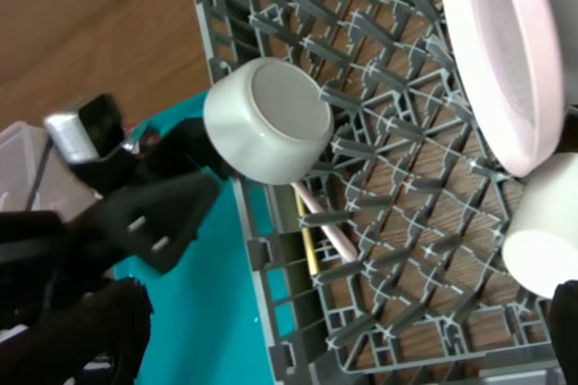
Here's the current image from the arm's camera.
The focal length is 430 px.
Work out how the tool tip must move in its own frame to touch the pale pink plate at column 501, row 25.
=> 11.9 centimeters to the right, 1.6 centimeters up, 27.8 centimeters forward
